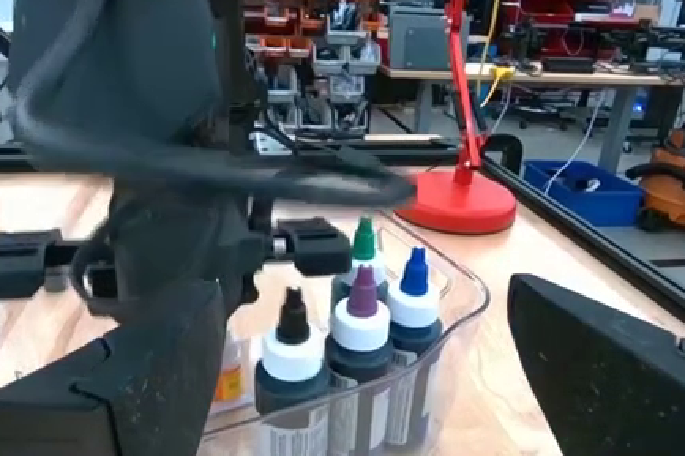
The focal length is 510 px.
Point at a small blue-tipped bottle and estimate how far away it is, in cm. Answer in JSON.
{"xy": [414, 297], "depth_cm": 26.6}
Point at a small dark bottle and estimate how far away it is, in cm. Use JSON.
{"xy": [291, 371], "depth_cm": 22.3}
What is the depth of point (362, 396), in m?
0.23
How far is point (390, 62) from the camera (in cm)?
224.5
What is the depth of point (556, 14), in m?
3.46
